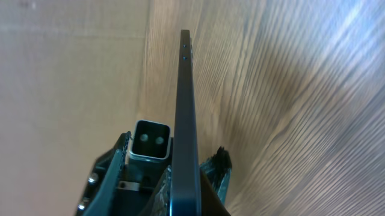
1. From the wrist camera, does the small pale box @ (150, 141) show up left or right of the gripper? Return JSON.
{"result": "left"}
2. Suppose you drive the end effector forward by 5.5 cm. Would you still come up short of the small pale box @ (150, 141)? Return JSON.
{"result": true}
